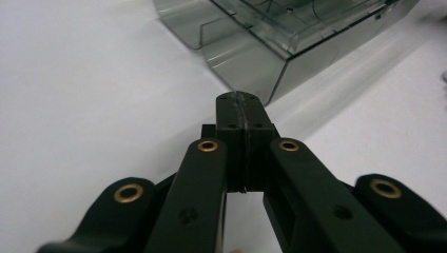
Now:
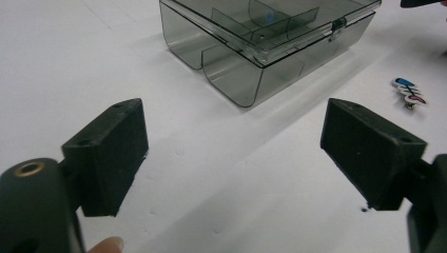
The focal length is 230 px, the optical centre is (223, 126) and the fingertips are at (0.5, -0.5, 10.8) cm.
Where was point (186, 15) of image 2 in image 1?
out of view
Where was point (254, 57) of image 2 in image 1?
[267, 35]
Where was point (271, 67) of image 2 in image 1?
[299, 58]
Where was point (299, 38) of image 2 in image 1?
[340, 17]
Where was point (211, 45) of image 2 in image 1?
[213, 18]
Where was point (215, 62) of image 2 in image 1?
[218, 41]
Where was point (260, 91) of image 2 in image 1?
[280, 87]
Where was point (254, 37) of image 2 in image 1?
[272, 7]
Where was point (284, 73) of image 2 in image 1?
[312, 63]
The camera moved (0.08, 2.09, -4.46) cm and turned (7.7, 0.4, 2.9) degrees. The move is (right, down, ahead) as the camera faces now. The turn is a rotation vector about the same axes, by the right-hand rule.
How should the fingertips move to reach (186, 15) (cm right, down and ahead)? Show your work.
In image 1: out of view, so can't triangulate
Depth: about 18.2 cm
Right of the camera = (x - centre x) * depth / focal length = (186 - 223) * 18.2 / 230 = -2.9 cm
Down from the camera = (y - centre y) * depth / focal length = (15 - 126) * 18.2 / 230 = -8.8 cm
Offset = (right, down, depth) - fingertips = (-2.9, -8.8, 18.2) - (0.5, -0.5, 10.8) = (-3.4, -8.3, 7.4) cm
Between the fingers? no
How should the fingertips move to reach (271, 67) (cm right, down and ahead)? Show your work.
In image 1: (299, 58)
Lens distortion: small
Corrected for the turn = (299, 58) rotated by (-7.7, -0.4, -2.9) degrees = (292, 87)
Parallax in x = 292 - 271 = 21 px
Pixels from centre = 292 - 223 = 69 px
Depth = (focal length * move right - pixels from centre * move ahead) / parallax = (230 * 0.08 - 69 * (-4.46)) / 21 = (18.4 - (-307.74)) / 21 = 326.14 / 21 = 15.5 cm
Right of the camera = (x - centre x) * depth / focal length = (271 - 223) * 15.5 / 230 = 3.2 cm
Down from the camera = (y - centre y) * depth / focal length = (67 - 126) * 15.5 / 230 = -4.0 cm
Offset = (right, down, depth) - fingertips = (3.2, -4.0, 15.5) - (0.5, -0.5, 10.8) = (2.7, -3.5, 4.7) cm
Between the fingers? no
